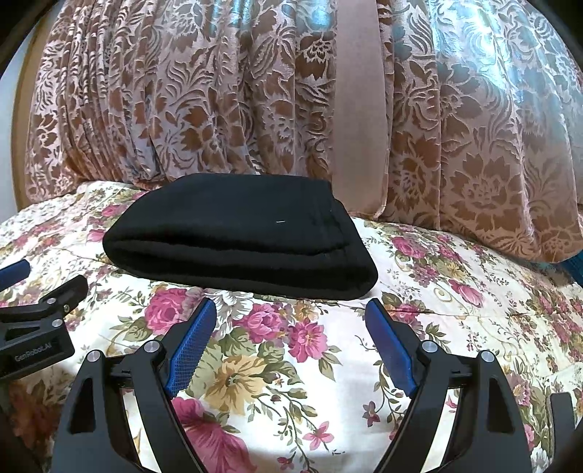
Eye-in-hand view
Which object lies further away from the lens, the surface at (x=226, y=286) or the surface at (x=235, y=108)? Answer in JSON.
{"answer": "surface at (x=235, y=108)"}
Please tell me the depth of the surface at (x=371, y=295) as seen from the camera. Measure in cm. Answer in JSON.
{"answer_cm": 23.1}
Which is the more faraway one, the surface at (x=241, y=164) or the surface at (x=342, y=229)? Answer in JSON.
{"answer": "surface at (x=241, y=164)"}
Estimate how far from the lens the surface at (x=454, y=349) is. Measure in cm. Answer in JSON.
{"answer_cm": 16.2}
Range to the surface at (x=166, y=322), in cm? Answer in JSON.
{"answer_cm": 16.3}
